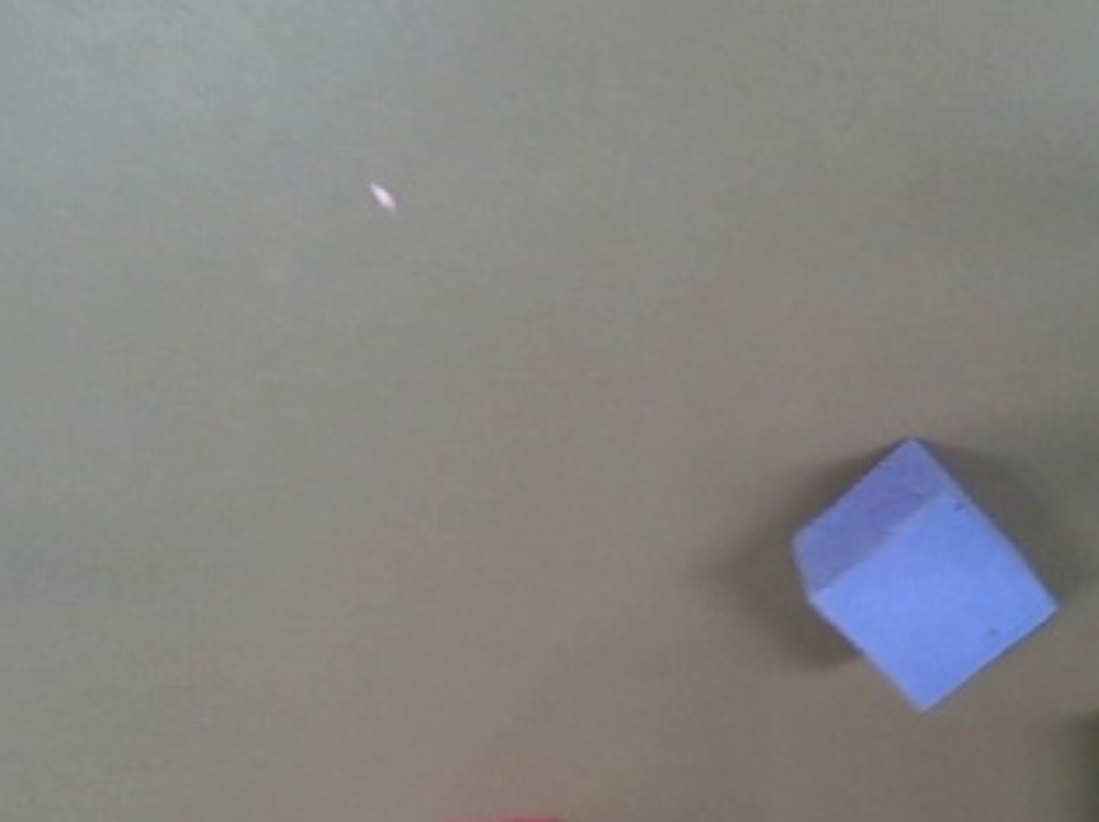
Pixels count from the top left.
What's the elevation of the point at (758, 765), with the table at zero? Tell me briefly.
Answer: It's 0.0 inches up.
